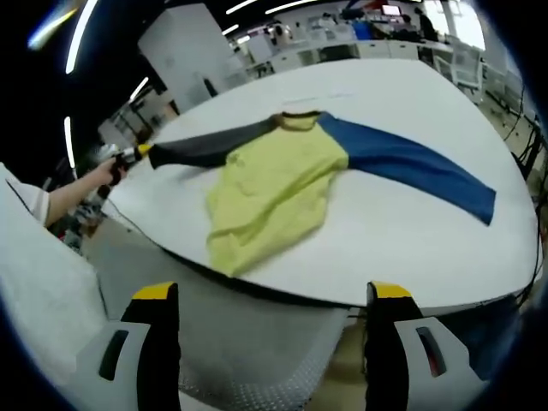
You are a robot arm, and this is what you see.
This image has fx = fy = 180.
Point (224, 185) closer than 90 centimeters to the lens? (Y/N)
Y
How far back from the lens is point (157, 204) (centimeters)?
52.7 centimeters
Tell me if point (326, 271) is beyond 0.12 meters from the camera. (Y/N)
Y
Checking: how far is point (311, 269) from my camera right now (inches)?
9.0 inches
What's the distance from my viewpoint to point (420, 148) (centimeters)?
24.5 centimeters
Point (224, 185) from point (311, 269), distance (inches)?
9.7 inches
